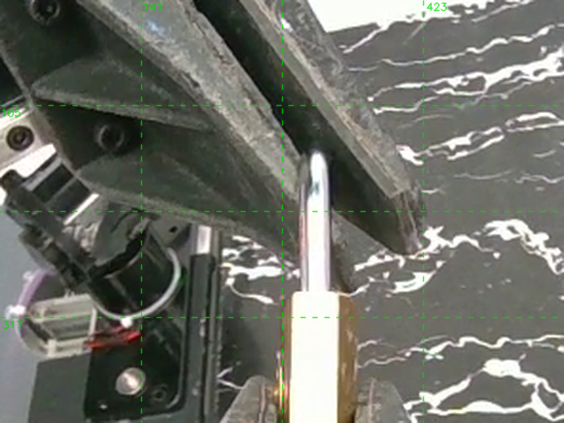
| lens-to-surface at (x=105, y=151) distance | 18cm. |
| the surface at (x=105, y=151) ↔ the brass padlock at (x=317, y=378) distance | 9cm. |
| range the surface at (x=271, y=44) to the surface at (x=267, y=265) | 46cm. |
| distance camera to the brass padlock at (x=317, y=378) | 12cm. |
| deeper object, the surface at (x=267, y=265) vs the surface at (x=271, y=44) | The surface at (x=267, y=265). |
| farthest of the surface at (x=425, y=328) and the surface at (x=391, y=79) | The surface at (x=391, y=79). |
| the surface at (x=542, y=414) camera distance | 46cm. |
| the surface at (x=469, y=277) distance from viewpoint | 54cm. |
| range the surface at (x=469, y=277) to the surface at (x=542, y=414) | 11cm. |
